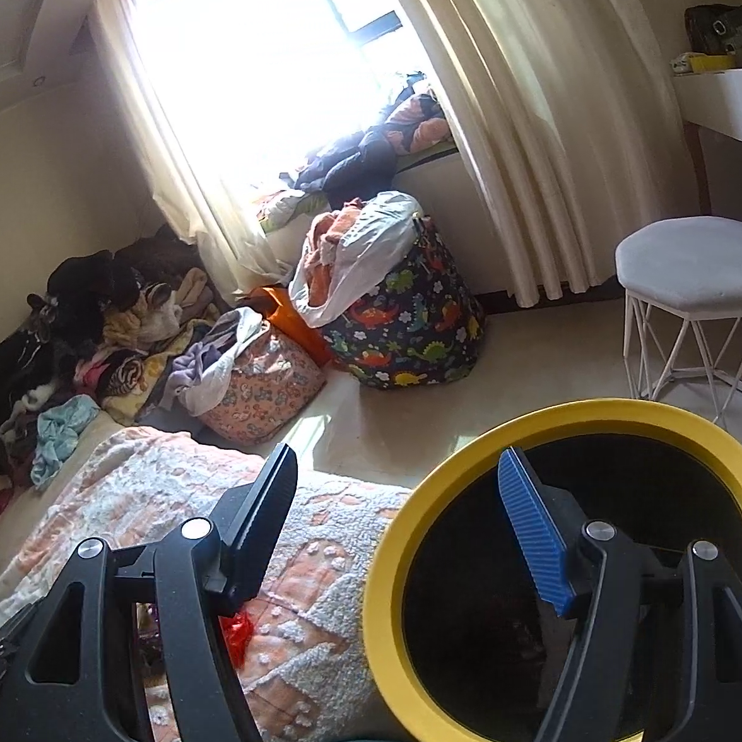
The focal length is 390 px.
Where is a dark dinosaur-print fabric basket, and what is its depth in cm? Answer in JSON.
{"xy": [416, 330], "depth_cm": 114.2}
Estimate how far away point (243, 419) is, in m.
1.379
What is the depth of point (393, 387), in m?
1.315
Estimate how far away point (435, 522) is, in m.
0.268
